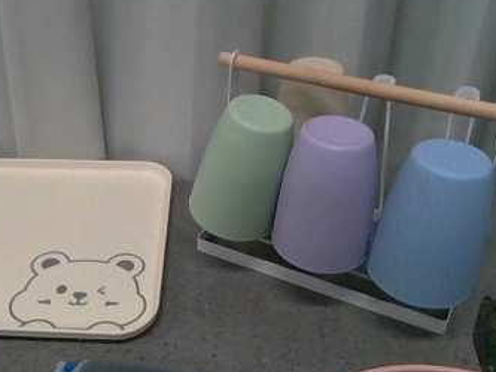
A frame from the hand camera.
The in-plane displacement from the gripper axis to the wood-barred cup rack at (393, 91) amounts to 170 mm to the right and 108 mm down.
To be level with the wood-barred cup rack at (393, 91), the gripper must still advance 371 mm.
